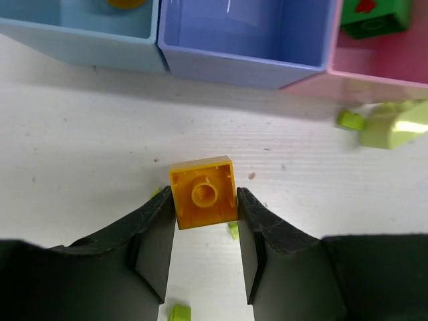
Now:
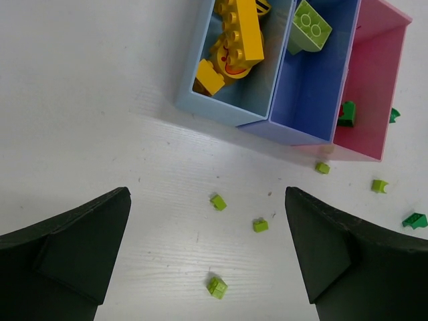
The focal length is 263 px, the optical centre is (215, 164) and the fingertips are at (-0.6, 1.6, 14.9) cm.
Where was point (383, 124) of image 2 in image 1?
out of view
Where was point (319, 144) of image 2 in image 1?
[313, 77]
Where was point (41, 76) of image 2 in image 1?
out of view
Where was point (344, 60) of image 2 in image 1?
out of view
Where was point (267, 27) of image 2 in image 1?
out of view
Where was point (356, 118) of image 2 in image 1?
[413, 10]
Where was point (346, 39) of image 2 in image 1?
out of view
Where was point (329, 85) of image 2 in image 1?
out of view
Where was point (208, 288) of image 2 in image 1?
[170, 318]
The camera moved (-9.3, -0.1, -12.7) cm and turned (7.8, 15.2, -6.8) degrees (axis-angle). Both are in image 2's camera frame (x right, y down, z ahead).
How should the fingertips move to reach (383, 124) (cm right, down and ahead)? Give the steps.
In image 1: out of view, so can't triangulate
Depth by eye ≈ 28.9 cm
Right of the camera ≈ 18.7 cm
Down from the camera ≈ -4.5 cm
Offset = (right, down, depth) − fingertips = (18.7, -4.5, 28.9) − (-0.6, 1.6, 14.9) = (19.3, -6.1, 14.0) cm
Would the fingertips close on that exact spot? no
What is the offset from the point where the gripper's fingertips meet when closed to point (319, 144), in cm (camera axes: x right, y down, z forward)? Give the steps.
In image 1: (313, 77)
Lens distortion: small
Without the rotation = (313, 77) rotated by (-7.8, -15.2, 6.8) degrees = (244, 126)
Shift in x = 244 − 319 = -75 px
Pixels from centre = 244 − 215 = 29 px
Depth = (focal length × move right − pixels from centre × move ahead) / shift = (263 × (-9.3) − 29 × (-12.7)) / (-75) = (-2445.9 − (-368.3)) / (-75) = -2077.6 / (-75) = 27.7 cm
Right of the camera = (x − centre x) × depth / focal length = (319 − 215) × 27.7 / 263 = 11.0 cm
Down from the camera = (y − centre y) × depth / focal length = (144 − 164) × 27.7 / 263 = -2.1 cm
Offset = (right, down, depth) − fingertips = (11.0, -2.1, 27.7) − (-0.6, 1.6, 14.9) = (11.6, -3.7, 12.8) cm
Would the fingertips close on that exact spot? no
